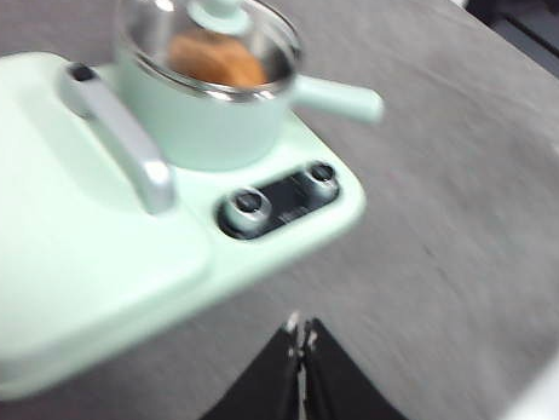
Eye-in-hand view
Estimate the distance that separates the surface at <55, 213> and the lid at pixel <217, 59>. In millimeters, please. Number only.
177
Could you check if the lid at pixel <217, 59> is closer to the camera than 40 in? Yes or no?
Yes.
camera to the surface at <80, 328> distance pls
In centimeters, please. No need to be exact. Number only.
34
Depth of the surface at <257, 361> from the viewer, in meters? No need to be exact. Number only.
0.10
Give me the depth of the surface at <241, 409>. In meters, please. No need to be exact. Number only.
0.08
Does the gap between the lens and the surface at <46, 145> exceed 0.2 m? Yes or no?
Yes.
